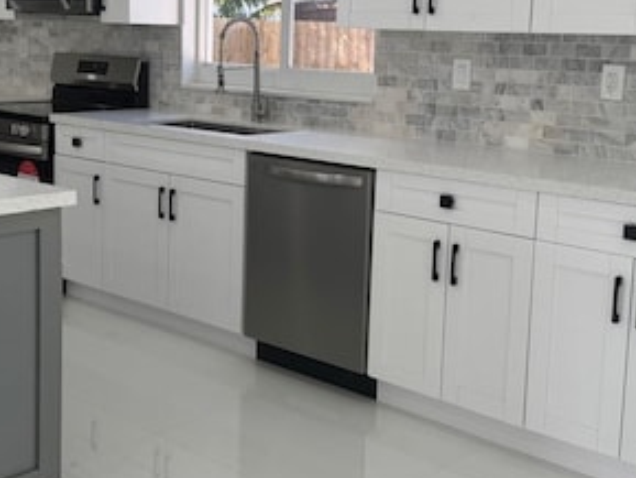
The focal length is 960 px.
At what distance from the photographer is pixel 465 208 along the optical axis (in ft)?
10.3

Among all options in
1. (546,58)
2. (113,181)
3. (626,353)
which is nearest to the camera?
(626,353)

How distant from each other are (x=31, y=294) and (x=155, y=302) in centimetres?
174

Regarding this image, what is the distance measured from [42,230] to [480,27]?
1676 millimetres

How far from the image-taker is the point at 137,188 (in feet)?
13.6

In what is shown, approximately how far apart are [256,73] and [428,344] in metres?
1.64

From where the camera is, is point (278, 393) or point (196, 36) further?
point (196, 36)

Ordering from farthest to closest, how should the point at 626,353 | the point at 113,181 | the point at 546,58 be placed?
the point at 113,181 > the point at 546,58 > the point at 626,353

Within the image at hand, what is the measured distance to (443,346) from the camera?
3.25m

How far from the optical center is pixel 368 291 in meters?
3.41

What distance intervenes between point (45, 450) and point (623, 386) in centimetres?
165

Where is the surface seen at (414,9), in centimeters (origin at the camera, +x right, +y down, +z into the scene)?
(35, -82, 342)

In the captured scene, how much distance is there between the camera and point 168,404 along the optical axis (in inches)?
137

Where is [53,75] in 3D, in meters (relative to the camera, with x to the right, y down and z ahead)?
(-1.45, -0.89, 5.09)

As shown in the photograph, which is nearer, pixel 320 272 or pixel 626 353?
pixel 626 353

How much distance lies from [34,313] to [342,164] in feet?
4.37

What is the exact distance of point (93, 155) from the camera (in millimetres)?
4297

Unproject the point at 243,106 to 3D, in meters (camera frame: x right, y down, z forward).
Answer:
(-0.36, -0.63, 4.50)

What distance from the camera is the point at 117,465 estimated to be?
9.78ft

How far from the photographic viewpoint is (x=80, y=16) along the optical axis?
4.97 meters

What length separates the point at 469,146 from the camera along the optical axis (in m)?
3.71

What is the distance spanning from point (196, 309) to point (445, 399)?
3.91ft

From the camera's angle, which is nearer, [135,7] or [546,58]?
[546,58]
